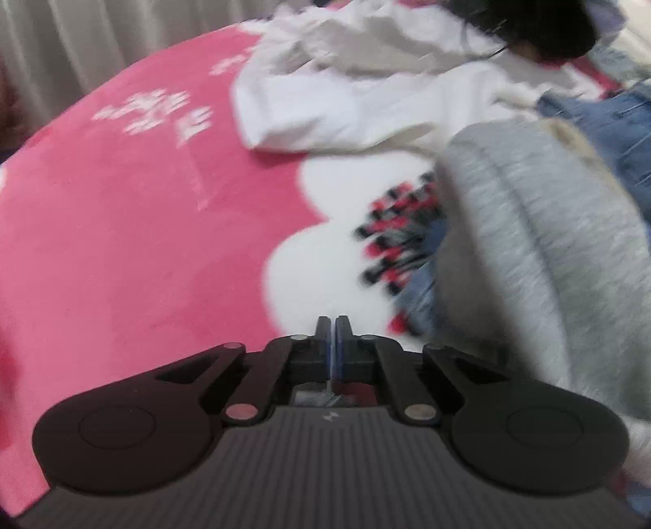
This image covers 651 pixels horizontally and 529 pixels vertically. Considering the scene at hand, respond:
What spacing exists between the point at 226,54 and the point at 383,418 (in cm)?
42.3

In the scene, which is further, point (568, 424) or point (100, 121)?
point (100, 121)

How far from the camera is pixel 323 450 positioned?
0.165 feet

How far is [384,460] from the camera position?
4.7cm

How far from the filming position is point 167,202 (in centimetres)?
18.8

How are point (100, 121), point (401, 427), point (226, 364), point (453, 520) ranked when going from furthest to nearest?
point (100, 121), point (226, 364), point (401, 427), point (453, 520)

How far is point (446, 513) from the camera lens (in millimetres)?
34

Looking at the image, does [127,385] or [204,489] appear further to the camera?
[127,385]

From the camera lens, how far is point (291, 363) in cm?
9.3

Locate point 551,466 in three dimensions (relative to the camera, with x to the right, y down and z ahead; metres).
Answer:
(0.041, 0.035, 0.037)

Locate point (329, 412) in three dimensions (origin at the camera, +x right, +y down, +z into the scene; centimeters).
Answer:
(-0.1, 3.0, 6.2)

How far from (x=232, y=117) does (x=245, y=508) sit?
27.1cm

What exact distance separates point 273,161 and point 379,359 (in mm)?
169

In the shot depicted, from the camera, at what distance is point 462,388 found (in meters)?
0.07

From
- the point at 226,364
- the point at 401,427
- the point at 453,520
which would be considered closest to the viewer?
the point at 453,520

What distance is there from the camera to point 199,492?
3.7 centimetres

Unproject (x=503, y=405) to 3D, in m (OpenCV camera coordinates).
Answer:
(0.040, 0.030, 0.058)

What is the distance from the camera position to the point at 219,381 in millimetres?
73

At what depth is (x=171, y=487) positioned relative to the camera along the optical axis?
0.04 meters

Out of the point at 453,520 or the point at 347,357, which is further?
the point at 347,357

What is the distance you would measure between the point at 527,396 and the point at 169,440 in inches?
3.18

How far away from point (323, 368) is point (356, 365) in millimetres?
11

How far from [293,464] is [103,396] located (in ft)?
0.16
